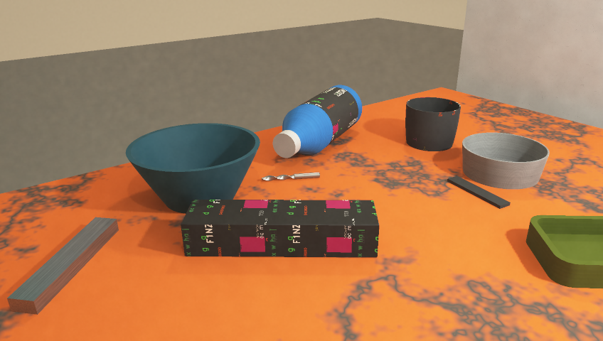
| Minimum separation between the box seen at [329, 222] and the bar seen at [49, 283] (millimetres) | 72 |
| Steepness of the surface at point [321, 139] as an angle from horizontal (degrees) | 84 |
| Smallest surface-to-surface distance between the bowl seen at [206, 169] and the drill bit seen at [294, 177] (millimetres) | 30 |
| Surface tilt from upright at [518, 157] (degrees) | 8 |
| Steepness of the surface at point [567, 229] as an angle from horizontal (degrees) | 90 |
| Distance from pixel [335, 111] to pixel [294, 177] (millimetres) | 118 |
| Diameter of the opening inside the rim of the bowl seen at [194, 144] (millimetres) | 122 |
